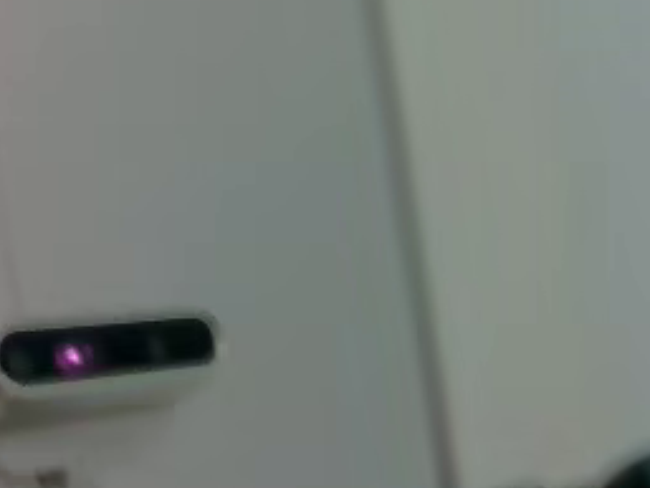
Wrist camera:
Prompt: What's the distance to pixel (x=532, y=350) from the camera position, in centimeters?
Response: 113.3 centimeters

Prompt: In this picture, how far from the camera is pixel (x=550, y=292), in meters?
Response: 1.079 meters

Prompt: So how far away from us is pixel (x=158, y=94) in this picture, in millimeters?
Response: 1324 millimeters

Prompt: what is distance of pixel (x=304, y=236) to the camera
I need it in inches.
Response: 53.3 inches

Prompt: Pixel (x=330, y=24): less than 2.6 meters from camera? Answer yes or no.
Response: yes

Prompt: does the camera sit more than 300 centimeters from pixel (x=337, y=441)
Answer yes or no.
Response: no

